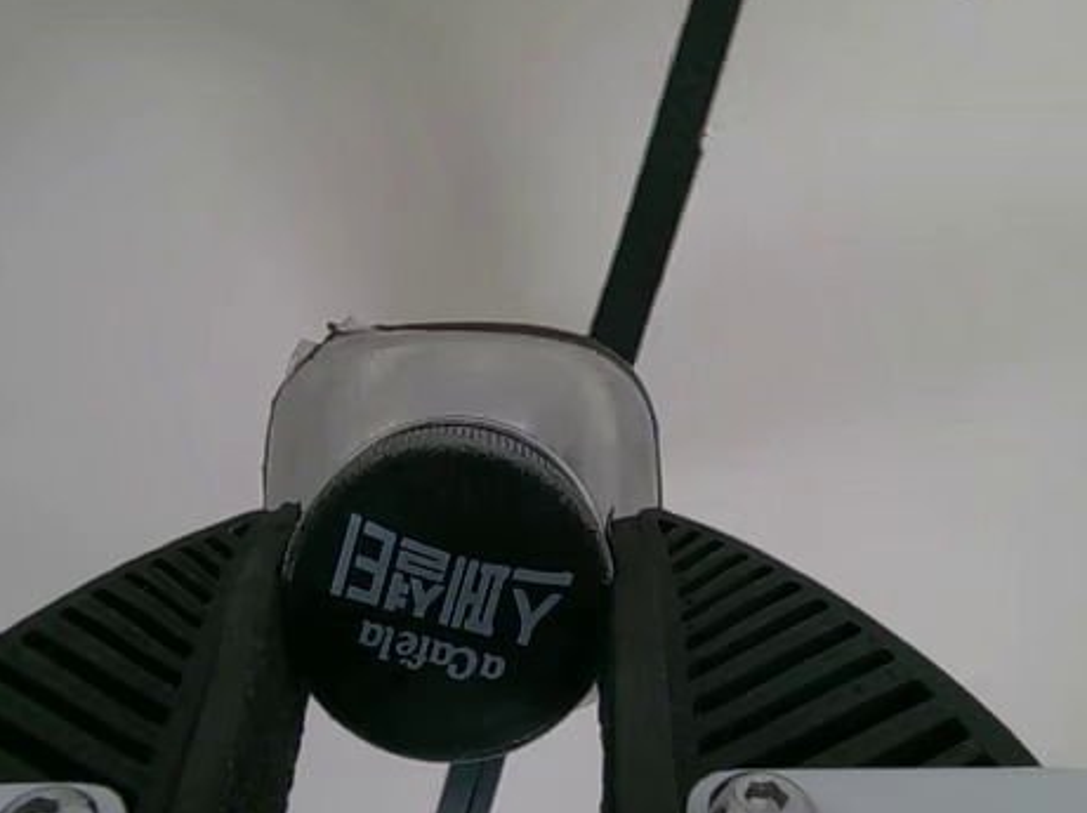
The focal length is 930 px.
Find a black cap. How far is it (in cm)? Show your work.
Location: (451, 557)
Edge pixels: (286, 591), (607, 591)
Size in the image = 607 - 286 = 321 px
Actual size ≈ 3.7 cm
Depth = focal length · actual size / size in the image = 930 · 3.7 / 321 = 10.7 cm
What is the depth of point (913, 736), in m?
0.077
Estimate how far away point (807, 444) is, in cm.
33.4
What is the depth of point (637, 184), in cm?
32.2
